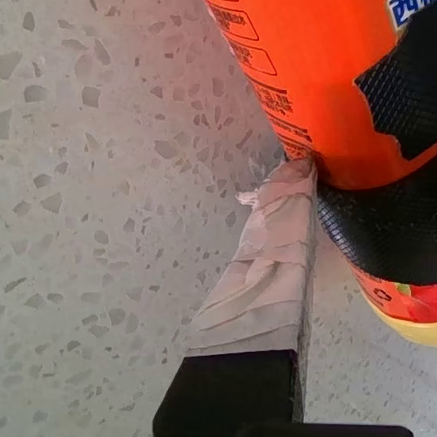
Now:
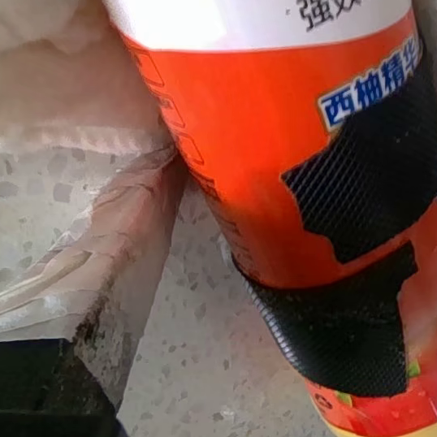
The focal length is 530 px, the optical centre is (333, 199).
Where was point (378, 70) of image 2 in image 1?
moved
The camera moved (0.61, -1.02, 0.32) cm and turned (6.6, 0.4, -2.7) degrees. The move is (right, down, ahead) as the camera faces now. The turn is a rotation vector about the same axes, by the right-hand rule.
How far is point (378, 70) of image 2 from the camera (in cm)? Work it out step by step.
Same point in image 1: it moved, so can't triangulate
Depth by eye ≈ 9.1 cm
